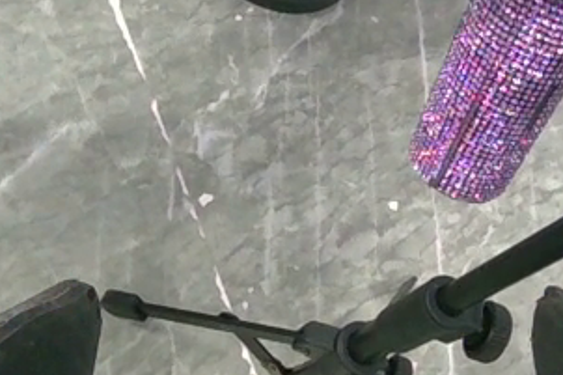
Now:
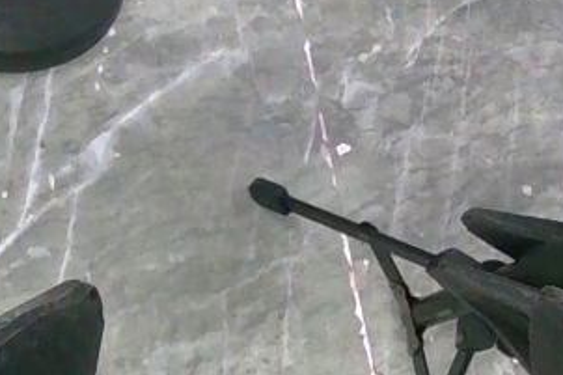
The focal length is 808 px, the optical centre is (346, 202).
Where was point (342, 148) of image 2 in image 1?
[204, 198]
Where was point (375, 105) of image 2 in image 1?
[231, 151]
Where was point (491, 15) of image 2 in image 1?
[332, 45]
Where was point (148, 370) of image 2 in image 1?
out of view
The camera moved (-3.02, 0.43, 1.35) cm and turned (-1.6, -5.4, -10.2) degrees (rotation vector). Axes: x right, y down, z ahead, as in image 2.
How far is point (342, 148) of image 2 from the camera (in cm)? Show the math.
Match in image 1: (204, 198)
Lens distortion: small
Without the rotation = (204, 198) rotated by (1.6, 5.4, 10.2) degrees = (286, 158)
Disparity in x = 286 − 342 = -56 px
Pixels from centre = 286 − 346 = -60 px
Depth = (focal length × move right − pixels from centre × move ahead) ÷ disparity = (808 × (-3.02) − (-60) × 1.35) ÷ (-56) = (-2440.16 − (-81)) ÷ (-56) = -2359.16 ÷ (-56) = 42.1 cm
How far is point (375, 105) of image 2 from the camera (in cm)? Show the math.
Match in image 1: (231, 151)
Lens distortion: small
Without the rotation = (231, 151) rotated by (1.6, 5.4, 10.2) degrees = (320, 116)
Disparity in x = 320 − 375 = -55 px
Pixels from centre = 320 − 346 = -26 px
Depth = (focal length × move right − pixels from centre × move ahead) ÷ disparity = (808 × (-3.02) − (-26) × 1.35) ÷ (-55) = (-2440.16 − (-35.1)) ÷ (-55) = -2405.06 ÷ (-55) = 43.7 cm
